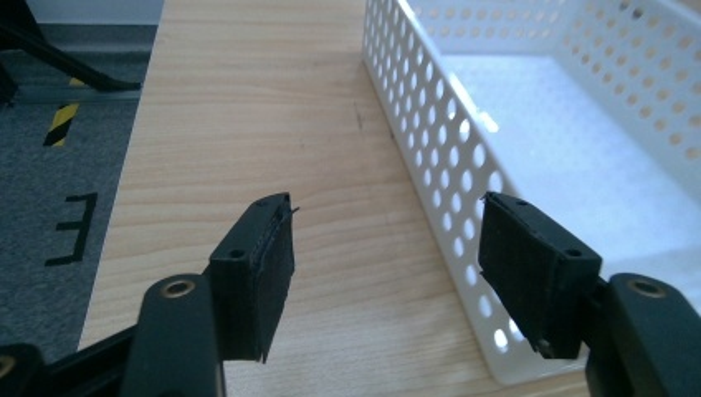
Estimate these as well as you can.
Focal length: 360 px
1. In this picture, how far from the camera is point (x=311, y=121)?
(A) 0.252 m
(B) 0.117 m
(A) 0.252 m
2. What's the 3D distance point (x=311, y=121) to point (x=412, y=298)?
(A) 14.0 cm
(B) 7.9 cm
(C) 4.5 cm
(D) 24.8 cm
(A) 14.0 cm
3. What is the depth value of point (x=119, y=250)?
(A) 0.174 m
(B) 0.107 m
(A) 0.174 m
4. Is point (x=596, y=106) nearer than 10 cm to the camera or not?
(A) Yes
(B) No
(B) No
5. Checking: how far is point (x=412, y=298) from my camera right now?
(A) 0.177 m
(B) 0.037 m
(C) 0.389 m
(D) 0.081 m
(A) 0.177 m
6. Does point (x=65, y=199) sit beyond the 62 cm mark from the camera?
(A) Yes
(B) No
(A) Yes
